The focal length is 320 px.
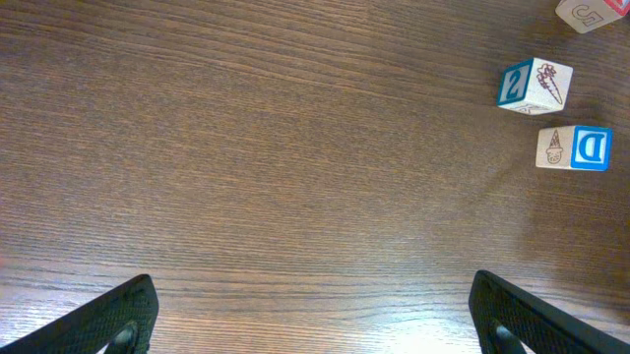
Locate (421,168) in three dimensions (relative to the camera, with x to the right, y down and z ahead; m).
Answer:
(0.080, -0.007, 0.242)

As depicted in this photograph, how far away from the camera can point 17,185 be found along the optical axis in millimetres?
209

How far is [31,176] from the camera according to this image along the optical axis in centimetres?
21.0

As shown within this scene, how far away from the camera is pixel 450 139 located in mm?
243

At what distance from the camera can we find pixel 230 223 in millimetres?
227

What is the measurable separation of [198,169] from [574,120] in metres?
0.295

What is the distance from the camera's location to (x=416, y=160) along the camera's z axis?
0.241 meters

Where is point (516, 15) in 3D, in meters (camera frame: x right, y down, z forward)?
(0.155, -0.126, 0.244)

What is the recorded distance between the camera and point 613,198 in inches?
10.37

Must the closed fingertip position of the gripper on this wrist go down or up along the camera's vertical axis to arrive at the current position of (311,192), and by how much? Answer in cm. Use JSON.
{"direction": "up", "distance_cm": 2.3}

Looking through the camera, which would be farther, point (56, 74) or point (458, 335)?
point (458, 335)

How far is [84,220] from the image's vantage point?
8.46 inches

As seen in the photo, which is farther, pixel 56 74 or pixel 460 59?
pixel 460 59

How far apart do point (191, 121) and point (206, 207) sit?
0.061 meters

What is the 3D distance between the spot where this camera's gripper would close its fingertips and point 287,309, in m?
0.155

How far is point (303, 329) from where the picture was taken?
238 millimetres

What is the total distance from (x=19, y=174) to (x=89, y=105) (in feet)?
0.209

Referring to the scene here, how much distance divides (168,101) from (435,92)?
192 millimetres

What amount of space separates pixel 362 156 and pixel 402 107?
1.86 inches

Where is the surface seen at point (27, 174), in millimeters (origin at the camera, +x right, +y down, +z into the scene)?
(-191, -2, 209)

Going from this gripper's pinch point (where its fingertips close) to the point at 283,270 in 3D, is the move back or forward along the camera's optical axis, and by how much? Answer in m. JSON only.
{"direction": "forward", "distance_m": 0.138}

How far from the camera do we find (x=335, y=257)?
0.238 meters

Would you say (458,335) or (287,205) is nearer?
(287,205)

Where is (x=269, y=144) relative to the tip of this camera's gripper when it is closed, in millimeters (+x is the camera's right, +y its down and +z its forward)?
(-32, -58, 132)
